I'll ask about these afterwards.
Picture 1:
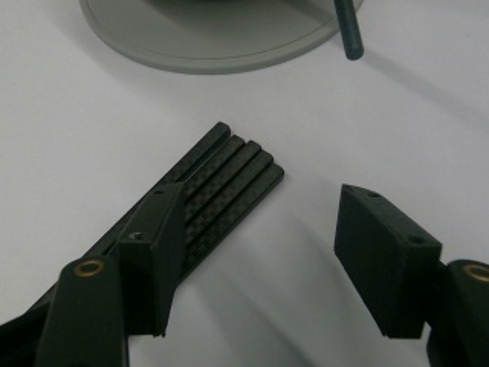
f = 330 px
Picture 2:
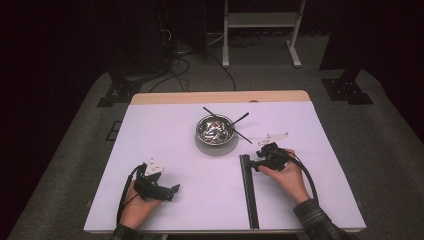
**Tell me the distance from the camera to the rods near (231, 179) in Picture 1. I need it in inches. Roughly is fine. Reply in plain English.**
5 in or so.

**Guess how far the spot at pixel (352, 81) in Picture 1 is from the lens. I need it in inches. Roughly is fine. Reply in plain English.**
Close to 6 in.

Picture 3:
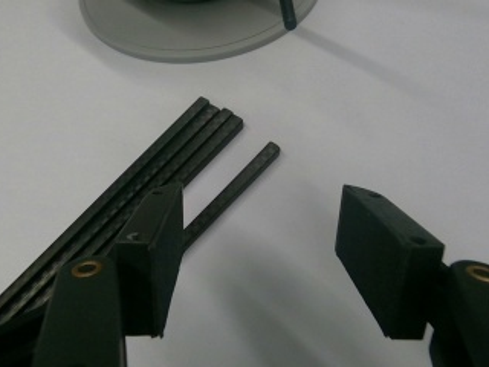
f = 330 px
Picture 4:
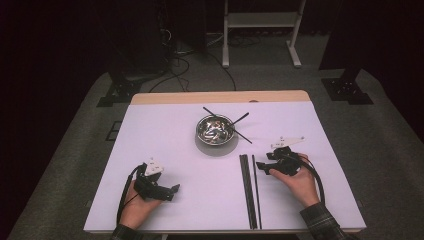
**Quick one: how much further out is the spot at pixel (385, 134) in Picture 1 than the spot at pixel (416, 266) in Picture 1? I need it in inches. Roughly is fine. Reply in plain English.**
Around 3 in, I think.

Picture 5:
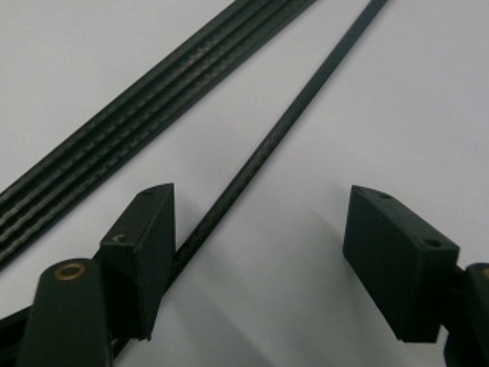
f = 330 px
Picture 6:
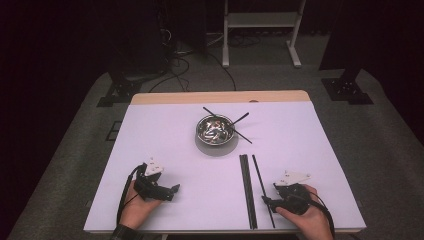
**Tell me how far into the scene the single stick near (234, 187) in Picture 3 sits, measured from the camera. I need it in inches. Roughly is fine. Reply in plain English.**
About 6 in.

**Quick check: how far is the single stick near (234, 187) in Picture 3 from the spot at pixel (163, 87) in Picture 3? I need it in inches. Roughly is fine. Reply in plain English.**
Best guess: 3 in.

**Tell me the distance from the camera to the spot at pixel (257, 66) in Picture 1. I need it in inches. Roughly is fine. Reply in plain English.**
Around 6 in.

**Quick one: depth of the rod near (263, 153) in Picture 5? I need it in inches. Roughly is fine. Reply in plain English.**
5 in or so.

